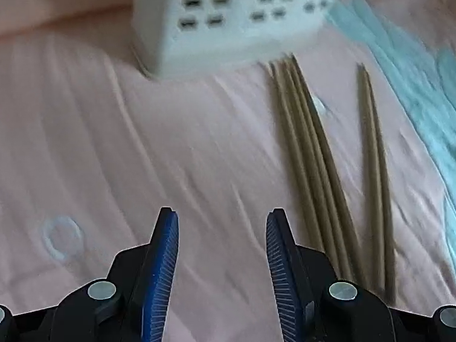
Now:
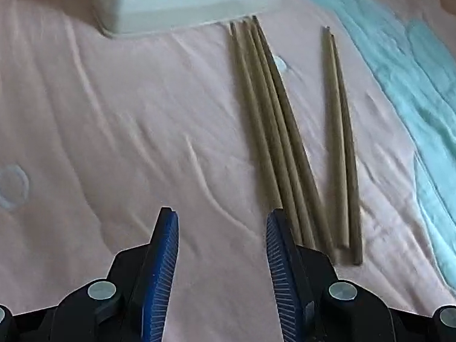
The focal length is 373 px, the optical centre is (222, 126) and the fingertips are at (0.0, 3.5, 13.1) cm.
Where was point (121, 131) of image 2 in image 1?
[170, 180]
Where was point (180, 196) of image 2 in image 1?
[229, 245]
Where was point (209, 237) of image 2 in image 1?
[256, 284]
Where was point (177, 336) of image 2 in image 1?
out of view
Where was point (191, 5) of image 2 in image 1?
[232, 46]
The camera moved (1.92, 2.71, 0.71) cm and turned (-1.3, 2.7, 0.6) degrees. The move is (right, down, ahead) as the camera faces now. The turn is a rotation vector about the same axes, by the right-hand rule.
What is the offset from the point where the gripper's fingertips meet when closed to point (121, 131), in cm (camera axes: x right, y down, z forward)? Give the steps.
Same point in image 1: (170, 180)
Lens distortion: small
Corrected for the turn = (170, 180) rotated by (1.3, -2.7, -0.6) degrees = (153, 172)
Parallax in y = 172 − 131 = 41 px
Pixels from centre = 172 − 126 = 46 px
Depth = (focal length × move down − pixels from centre × move ahead) / parallax = (373 × 2.71 − 46 × 0.71) / 41 = (1010.83 − 32.66) / 41 = 978.17 / 41 = 23.9 cm
Right of the camera ≈ -6.6 cm
Down from the camera ≈ 0.4 cm
From the fingertips = (right, down, depth) − fingertips = (-6.6, 0.4, 23.9) − (0.0, 3.5, 13.1) = (-6.6, -3.1, 10.8) cm
Would the fingertips close on that exact spot? no
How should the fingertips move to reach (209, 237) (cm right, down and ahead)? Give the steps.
Same point in image 1: (256, 284)
Lens distortion: too large to triangulate
Depth by eye ≈ 20.6 cm
Right of the camera ≈ -0.7 cm
Down from the camera ≈ 6.3 cm
From the fingertips = (right, down, depth) − fingertips = (-0.7, 6.3, 20.6) − (0.0, 3.5, 13.1) = (-0.7, 2.8, 7.5) cm
Would the fingertips close on that exact spot? no
